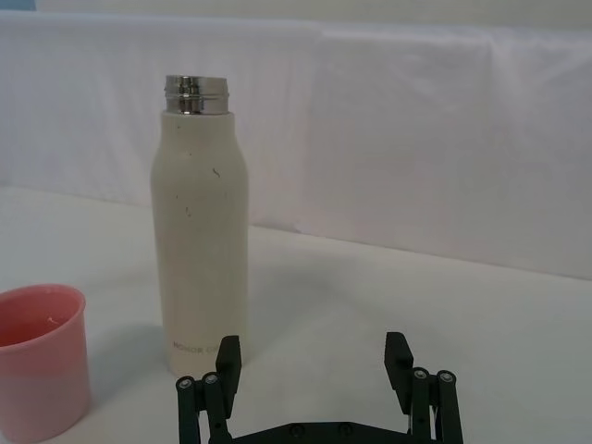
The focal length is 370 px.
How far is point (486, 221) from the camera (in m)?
0.512
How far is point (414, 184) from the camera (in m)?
0.520
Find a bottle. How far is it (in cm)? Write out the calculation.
Pixel: (202, 231)
Opposite edges: (154, 226), (247, 226)
Size in the image = 247 − 154 = 93 px
True size ≈ 6.6 cm
Depth = focal length × true size ÷ size in the image = 370 × 6.6 ÷ 93 = 26.3 cm
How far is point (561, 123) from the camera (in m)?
0.448
